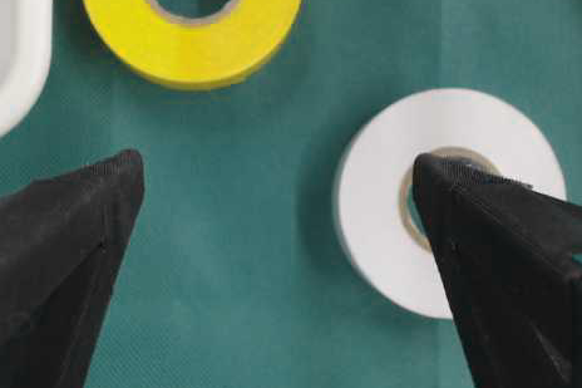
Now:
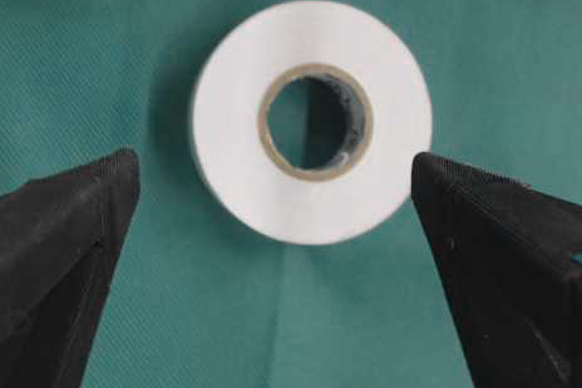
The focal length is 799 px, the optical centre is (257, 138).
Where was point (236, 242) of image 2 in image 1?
[390, 321]
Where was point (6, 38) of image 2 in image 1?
[165, 156]
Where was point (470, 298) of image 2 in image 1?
on the gripper
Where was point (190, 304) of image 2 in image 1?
[354, 383]
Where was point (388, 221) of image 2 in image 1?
hidden
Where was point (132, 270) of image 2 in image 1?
[297, 356]
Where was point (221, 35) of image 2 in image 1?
[354, 130]
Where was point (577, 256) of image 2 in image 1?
on the gripper
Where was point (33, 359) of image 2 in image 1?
on the gripper
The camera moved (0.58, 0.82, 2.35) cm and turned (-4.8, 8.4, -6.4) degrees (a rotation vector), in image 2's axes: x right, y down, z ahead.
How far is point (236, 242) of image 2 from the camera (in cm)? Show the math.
In image 1: (390, 321)
Lens distortion: small
Without the rotation = (390, 321) rotated by (4.8, -8.4, 6.4) degrees = (254, 257)
Disparity in x = 254 - 236 = 18 px
Pixels from centre = 254 - 257 = -3 px
Depth = (focal length * move right - pixels from centre * move ahead) / disparity = (799 * 0.58 - (-3) * 2.35) / 18 = (463.42 - (-7.05)) / 18 = 470.47 / 18 = 26.1 cm
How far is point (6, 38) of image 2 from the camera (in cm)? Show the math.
In image 1: (165, 156)
Lens distortion: small
Without the rotation = (165, 156) rotated by (4.8, -8.4, 6.4) degrees = (46, 71)
Disparity in x = 46 - 6 = 40 px
Pixels from centre = 46 - 257 = -211 px
Depth = (focal length * move right - pixels from centre * move ahead) / disparity = (799 * 0.58 - (-211) * 2.35) / 40 = (463.42 - (-495.85)) / 40 = 959.27 / 40 = 24.0 cm
